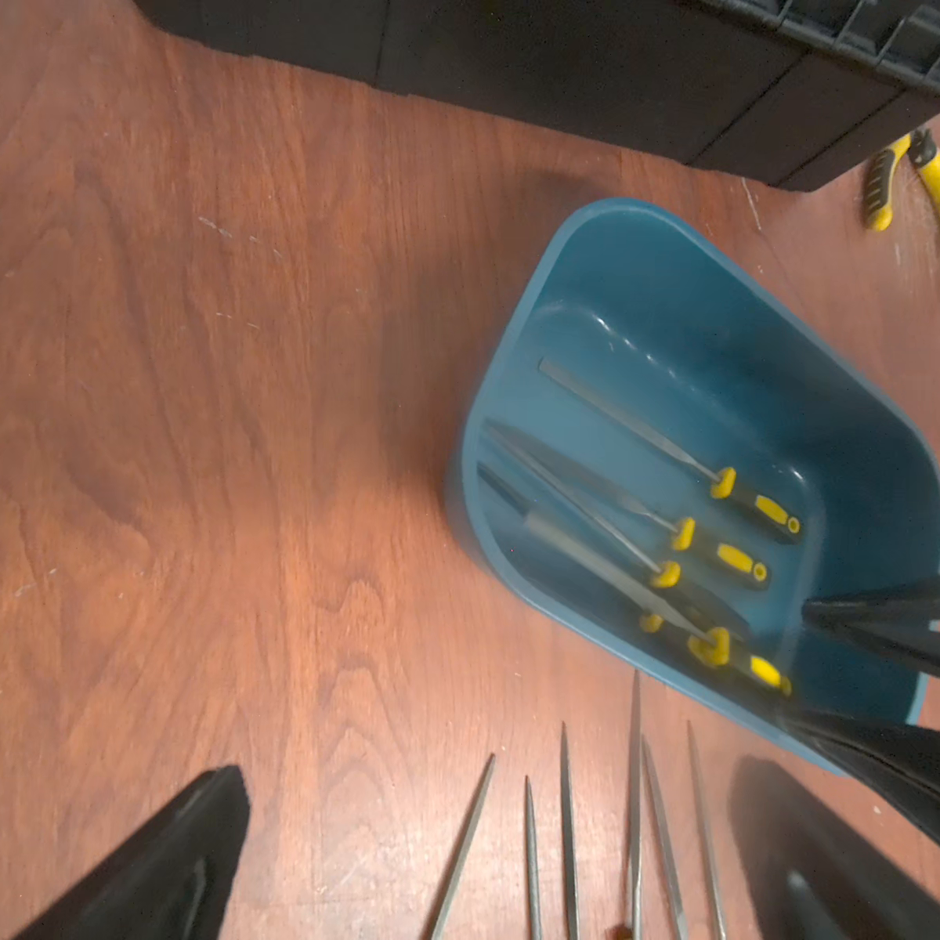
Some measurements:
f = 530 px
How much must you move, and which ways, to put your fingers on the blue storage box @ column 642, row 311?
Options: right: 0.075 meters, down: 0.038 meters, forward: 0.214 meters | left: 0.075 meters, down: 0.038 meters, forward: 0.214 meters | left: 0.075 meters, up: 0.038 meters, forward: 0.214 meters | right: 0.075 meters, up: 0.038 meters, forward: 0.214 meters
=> right: 0.075 meters, up: 0.038 meters, forward: 0.214 meters
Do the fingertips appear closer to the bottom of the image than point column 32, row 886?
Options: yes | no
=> no
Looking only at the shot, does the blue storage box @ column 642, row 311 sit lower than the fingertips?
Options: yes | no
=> no
